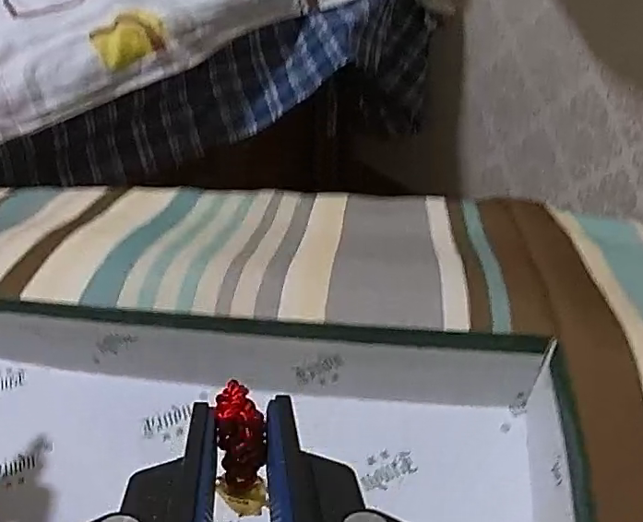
Q: The spot at pixel (110, 229) or the spot at pixel (403, 452), farther from camera?
A: The spot at pixel (110, 229), I'd say.
Q: Of the two, the spot at pixel (192, 183) and the spot at pixel (110, 382), which one is farther back?
A: the spot at pixel (192, 183)
Q: how far is the spot at pixel (110, 382) from the spot at pixel (264, 92) in real life
A: Looks like 541 mm.
Q: Where along the depth axis is the spot at pixel (342, 64), counting from the camera?
A: It's about 625 mm away.
Q: From where this photo was taken, how far away is the spot at pixel (59, 212)?
A: Close to 320 mm.
